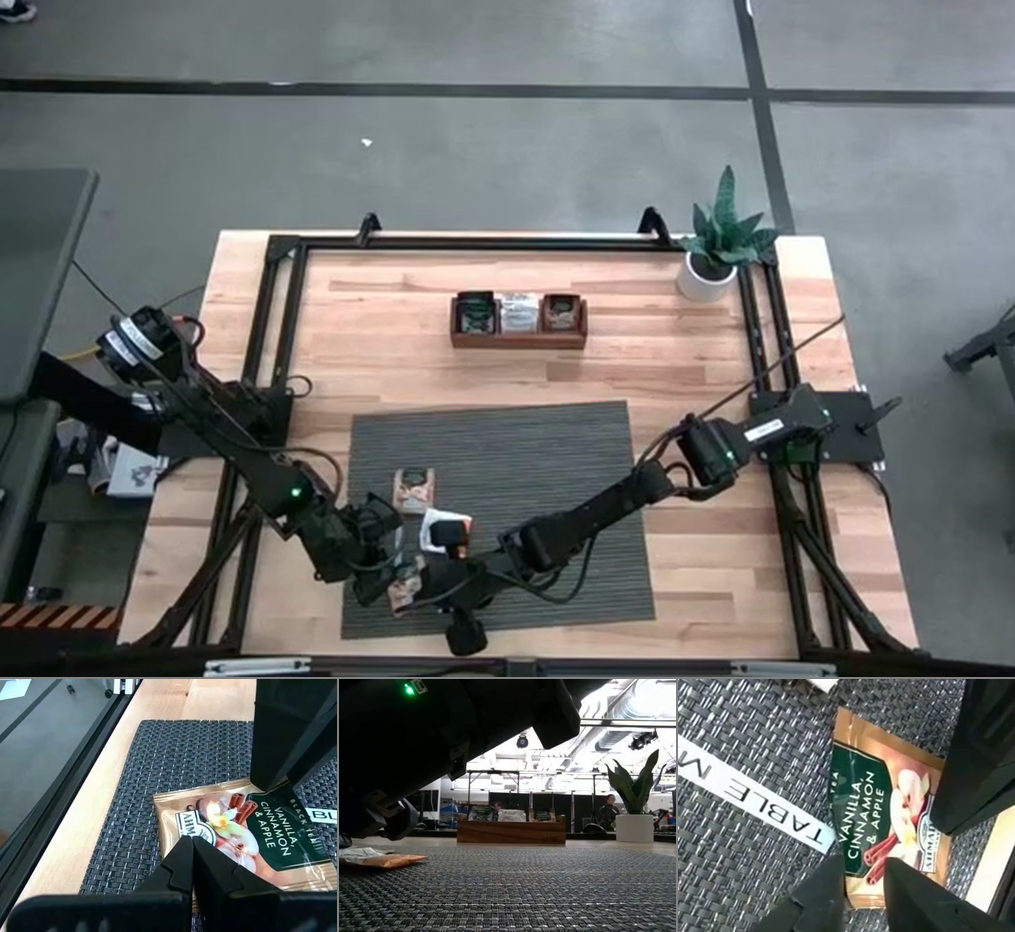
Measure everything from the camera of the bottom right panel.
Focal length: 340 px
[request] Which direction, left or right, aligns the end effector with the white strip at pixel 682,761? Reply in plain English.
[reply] Relative to the gripper, the white strip at pixel 682,761 is on the left.
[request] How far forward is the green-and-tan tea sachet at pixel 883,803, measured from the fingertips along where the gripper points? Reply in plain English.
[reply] Moving straight along its axis, the tool tip reaches the level of the green-and-tan tea sachet at pixel 883,803 after 3.5 cm.
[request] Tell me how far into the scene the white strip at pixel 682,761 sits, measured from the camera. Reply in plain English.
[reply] The camera is separated from the white strip at pixel 682,761 by 9.0 cm.
